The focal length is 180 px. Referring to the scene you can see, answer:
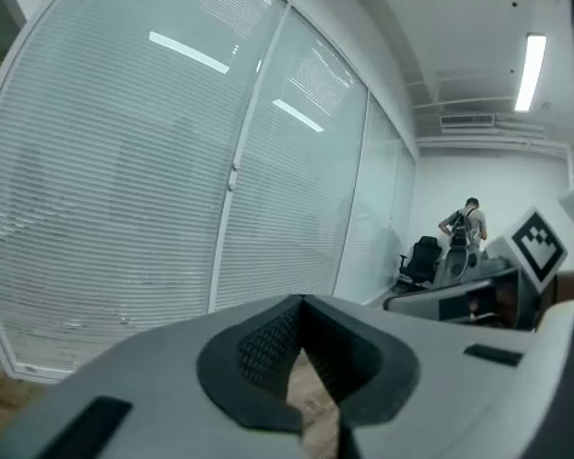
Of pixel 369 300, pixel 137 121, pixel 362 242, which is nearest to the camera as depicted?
pixel 137 121

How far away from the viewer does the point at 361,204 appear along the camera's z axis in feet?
5.426

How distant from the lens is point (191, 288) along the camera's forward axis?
807mm

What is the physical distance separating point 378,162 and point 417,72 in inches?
75.74

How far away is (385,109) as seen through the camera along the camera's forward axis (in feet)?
5.593

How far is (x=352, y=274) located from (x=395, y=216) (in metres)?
1.290

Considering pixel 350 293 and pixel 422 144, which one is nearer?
pixel 350 293

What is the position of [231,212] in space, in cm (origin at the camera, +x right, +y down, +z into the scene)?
(-26.4, -7.8, 85.6)

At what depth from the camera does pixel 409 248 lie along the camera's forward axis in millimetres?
3110

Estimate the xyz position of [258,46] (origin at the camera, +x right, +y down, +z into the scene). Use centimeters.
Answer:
(-17.5, -98.6, 70.1)

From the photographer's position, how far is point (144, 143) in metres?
0.554

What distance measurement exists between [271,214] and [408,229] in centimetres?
324.5

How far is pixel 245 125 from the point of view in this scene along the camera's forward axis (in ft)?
2.575

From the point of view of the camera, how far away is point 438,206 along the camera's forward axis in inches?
110.42

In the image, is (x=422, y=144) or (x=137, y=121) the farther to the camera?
(x=422, y=144)

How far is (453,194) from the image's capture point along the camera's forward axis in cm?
262.7

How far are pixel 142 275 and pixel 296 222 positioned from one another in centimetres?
85.1

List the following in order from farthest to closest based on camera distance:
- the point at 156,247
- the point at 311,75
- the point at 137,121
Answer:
the point at 311,75 → the point at 156,247 → the point at 137,121

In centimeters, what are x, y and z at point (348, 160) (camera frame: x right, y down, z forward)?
(50.9, -56.8, 139.1)

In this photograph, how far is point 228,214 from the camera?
2.732 feet

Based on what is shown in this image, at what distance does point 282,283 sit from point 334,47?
1.866 meters

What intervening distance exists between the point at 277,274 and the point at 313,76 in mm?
1336
